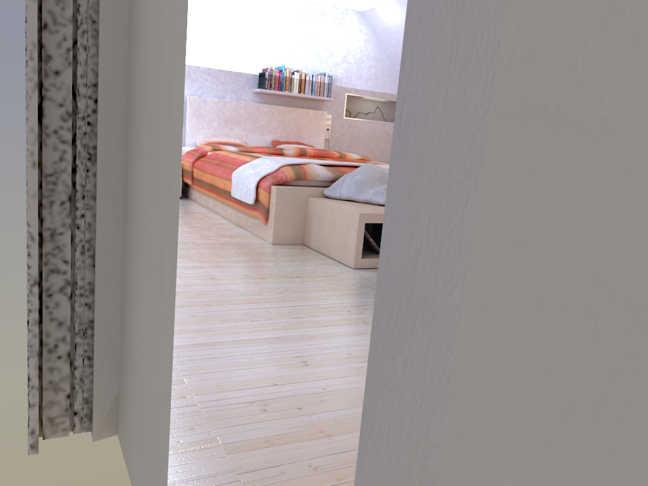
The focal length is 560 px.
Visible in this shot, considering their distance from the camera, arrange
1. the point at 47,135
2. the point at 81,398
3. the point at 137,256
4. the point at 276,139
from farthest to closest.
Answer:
the point at 276,139 > the point at 81,398 > the point at 47,135 > the point at 137,256

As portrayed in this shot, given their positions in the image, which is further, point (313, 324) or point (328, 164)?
point (328, 164)

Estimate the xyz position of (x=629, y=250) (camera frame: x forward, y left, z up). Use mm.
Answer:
(897, -489, -12)

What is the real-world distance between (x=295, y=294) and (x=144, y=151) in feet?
5.11

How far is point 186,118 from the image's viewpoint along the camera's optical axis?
600 centimetres

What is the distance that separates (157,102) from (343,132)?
6230mm

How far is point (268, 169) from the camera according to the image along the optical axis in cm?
366

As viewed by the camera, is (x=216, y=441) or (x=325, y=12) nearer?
(x=216, y=441)

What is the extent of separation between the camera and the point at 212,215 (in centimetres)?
442

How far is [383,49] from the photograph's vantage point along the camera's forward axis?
6.94 m

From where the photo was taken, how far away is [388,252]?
0.92m

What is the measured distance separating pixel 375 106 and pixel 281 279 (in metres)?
5.20

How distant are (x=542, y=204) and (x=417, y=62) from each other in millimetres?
278

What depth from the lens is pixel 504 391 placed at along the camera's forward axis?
83cm

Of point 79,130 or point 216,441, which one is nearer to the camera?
point 79,130

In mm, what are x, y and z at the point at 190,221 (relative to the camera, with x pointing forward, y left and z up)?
(4037, 958, 153)

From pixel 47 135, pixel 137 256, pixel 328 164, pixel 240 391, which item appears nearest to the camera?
pixel 137 256

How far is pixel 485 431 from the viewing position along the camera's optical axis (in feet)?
2.72

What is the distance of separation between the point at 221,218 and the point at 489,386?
3.70 m

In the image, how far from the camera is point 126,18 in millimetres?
1067

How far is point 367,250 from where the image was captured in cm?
326

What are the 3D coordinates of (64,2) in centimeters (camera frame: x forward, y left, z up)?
(104, 48, 45)

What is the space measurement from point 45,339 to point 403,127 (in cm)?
83
